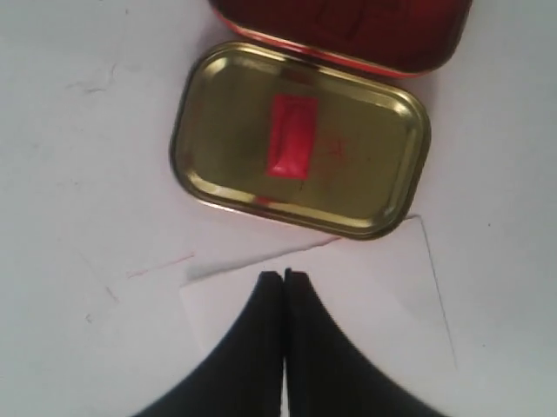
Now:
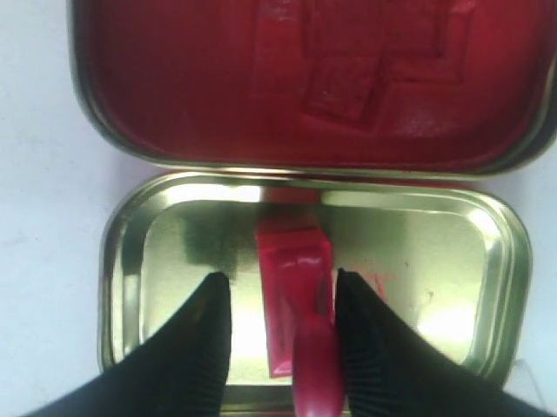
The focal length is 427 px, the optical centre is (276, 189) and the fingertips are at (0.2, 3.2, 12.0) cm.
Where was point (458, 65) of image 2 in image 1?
[405, 12]
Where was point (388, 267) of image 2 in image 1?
[347, 135]
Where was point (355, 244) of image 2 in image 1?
[330, 116]
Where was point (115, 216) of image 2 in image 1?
[197, 64]
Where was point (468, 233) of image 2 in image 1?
[397, 121]
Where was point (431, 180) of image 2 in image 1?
[381, 70]
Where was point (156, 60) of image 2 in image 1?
out of view
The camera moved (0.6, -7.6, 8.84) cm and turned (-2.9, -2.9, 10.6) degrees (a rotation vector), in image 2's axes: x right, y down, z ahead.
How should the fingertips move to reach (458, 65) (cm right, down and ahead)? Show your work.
Match in image 1: (405, 12)
Lens distortion: small
Without the rotation = (405, 12) rotated by (2.9, 2.9, -10.6) degrees = (394, -40)
Shift in y = -40 - 65 = -105 px
Pixels from centre = -40 - 189 = -229 px
Depth = (focal length * move down - pixels from centre * move ahead) / shift = (427 * (-7.6) - (-229) * 8.84) / (-105) = (-3245.2 - (-2024.36)) / (-105) = -1220.84 / (-105) = 11.6 cm
Right of the camera = (x - centre x) * depth / focal length = (458 - 276) * 11.6 / 427 = 4.9 cm
Down from the camera = (y - centre y) * depth / focal length = (65 - 189) * 11.6 / 427 = -3.4 cm
Offset = (right, down, depth) - fingertips = (4.9, -3.4, 11.6) - (0.2, 3.2, 12.0) = (4.7, -6.6, -0.4) cm
Between the fingers? no
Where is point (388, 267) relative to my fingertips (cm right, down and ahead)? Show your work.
Match in image 1: (347, 135)
Lens distortion: small
Without the rotation = (347, 135) rotated by (2.9, 2.9, -10.6) degrees = (357, 98)
Shift in y = 98 - 267 = -169 px
Pixels from centre = 98 - 189 = -91 px
Depth = (focal length * move down - pixels from centre * move ahead) / shift = (427 * (-7.6) - (-91) * 8.84) / (-169) = (-3245.2 - (-804.44)) / (-169) = -2440.76 / (-169) = 14.4 cm
Right of the camera = (x - centre x) * depth / focal length = (388 - 276) * 14.4 / 427 = 3.8 cm
Down from the camera = (y - centre y) * depth / focal length = (267 - 189) * 14.4 / 427 = 2.6 cm
Offset = (right, down, depth) - fingertips = (3.8, 2.6, 14.4) - (0.2, 3.2, 12.0) = (3.6, -0.6, 2.4) cm
Between the fingers? no
